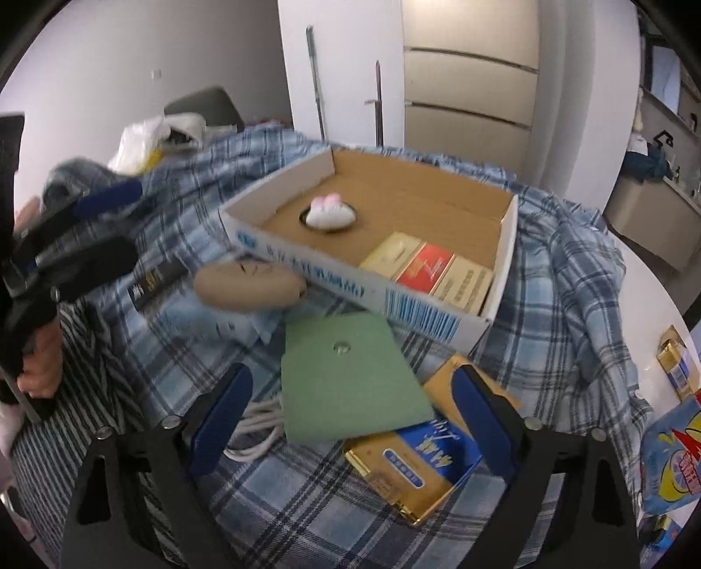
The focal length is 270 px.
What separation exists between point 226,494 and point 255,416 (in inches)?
2.16

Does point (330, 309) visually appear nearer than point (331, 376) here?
No

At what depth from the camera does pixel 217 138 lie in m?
0.492

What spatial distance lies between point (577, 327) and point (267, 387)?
22.5 centimetres

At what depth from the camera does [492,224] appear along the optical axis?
257 mm

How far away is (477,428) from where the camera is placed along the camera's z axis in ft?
0.261

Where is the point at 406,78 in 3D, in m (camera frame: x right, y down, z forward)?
(0.225, -0.842, 0.794)

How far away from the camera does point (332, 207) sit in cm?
24.0

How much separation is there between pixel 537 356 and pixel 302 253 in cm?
18.6

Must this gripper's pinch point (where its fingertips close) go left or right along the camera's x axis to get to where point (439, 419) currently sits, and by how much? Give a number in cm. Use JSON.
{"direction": "right", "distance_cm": 4.5}

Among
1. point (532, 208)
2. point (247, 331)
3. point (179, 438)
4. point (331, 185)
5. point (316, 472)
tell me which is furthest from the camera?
point (331, 185)

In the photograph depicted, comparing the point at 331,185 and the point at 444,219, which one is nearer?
the point at 444,219

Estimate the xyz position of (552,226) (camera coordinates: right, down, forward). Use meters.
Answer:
(0.212, -0.069, 0.217)

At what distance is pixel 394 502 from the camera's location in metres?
0.095

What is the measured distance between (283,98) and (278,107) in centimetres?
14.8

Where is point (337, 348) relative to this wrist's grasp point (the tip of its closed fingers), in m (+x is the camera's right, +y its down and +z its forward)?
(-0.008, -0.003, 0.028)

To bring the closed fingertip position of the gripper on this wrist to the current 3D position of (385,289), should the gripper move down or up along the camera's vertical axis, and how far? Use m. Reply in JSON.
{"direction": "up", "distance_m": 0.038}

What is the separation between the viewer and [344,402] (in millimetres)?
123

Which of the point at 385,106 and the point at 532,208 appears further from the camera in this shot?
the point at 385,106

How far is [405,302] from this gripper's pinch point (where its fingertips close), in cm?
5.5

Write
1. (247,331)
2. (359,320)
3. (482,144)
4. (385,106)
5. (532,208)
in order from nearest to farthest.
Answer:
(247,331), (359,320), (532,208), (482,144), (385,106)

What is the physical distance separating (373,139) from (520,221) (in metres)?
1.554

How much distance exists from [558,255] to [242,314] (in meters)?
0.270

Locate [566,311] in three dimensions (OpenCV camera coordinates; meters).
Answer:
(0.174, 0.016, 0.164)

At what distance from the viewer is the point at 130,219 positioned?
27.5 centimetres

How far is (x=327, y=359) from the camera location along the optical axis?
0.149 metres

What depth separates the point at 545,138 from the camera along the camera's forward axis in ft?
3.407
